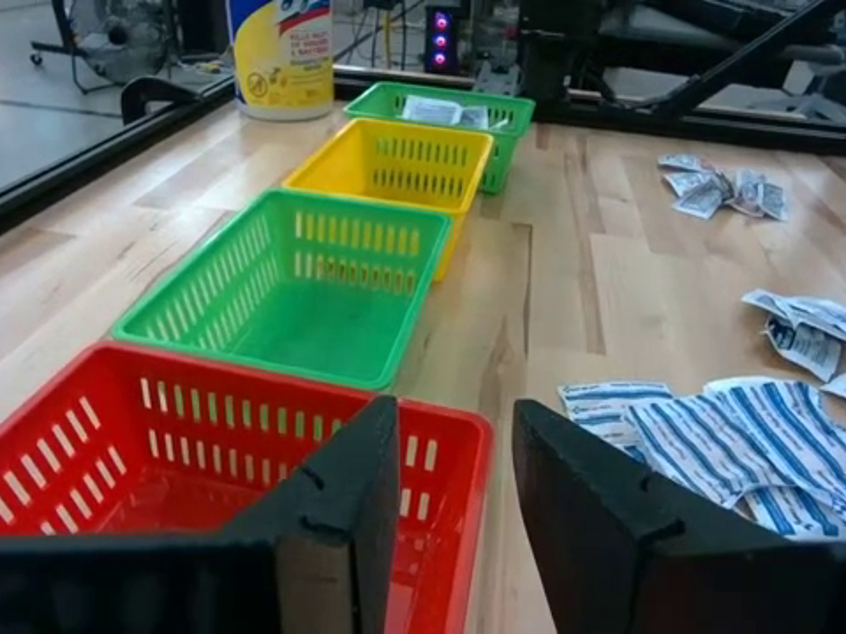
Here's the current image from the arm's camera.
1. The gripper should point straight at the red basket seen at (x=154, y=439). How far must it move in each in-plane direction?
left 12.5 centimetres, down 8.2 centimetres
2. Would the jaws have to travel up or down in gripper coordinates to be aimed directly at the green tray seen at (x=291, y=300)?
down
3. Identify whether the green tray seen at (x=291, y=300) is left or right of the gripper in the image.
left
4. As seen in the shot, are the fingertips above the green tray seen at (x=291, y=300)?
no
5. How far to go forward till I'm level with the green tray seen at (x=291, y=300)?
26.3 centimetres
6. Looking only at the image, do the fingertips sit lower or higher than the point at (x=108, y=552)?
higher
